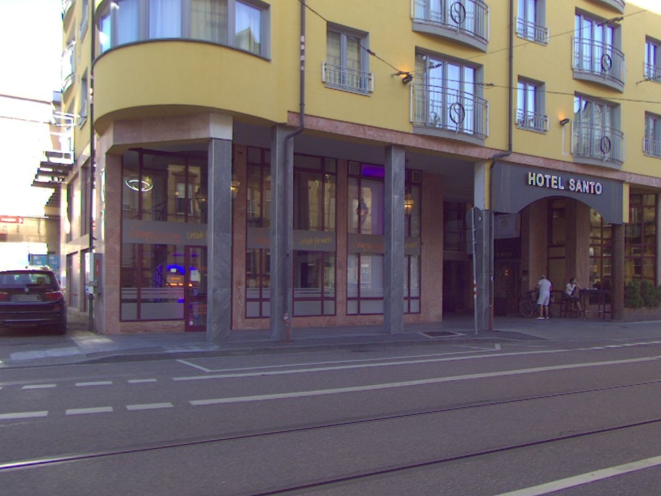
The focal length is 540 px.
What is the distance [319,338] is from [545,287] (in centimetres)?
1245

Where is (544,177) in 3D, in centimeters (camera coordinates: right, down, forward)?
(693, -218, 1820)

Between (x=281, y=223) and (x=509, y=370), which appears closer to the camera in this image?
(x=509, y=370)

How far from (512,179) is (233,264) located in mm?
9116

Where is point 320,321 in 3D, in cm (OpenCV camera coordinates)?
(-34, 218, 1661)

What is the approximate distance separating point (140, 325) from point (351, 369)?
6894mm

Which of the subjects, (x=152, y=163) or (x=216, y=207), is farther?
(x=152, y=163)

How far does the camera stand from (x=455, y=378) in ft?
27.1

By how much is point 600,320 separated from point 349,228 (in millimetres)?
9349

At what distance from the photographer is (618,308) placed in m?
20.4

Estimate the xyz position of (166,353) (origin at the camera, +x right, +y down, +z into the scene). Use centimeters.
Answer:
(-334, 205, 1059)

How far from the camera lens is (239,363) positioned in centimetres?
971

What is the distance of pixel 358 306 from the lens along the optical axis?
57.3ft

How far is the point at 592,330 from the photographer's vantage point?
54.4 ft

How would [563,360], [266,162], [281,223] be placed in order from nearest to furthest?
[563,360] → [281,223] → [266,162]

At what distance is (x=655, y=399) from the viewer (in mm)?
7129

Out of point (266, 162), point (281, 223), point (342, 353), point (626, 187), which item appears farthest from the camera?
point (626, 187)

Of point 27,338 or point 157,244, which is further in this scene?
point 157,244

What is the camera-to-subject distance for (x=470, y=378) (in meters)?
8.40

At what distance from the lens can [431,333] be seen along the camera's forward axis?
14.6 m

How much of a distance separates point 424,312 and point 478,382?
1102 centimetres

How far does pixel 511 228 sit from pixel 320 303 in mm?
11887

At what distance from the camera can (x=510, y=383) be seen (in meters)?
7.92
